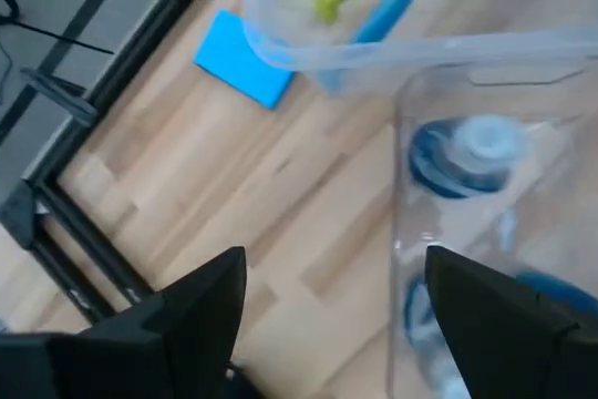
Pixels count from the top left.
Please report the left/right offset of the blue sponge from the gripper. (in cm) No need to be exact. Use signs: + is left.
9
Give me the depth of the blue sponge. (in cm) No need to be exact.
37
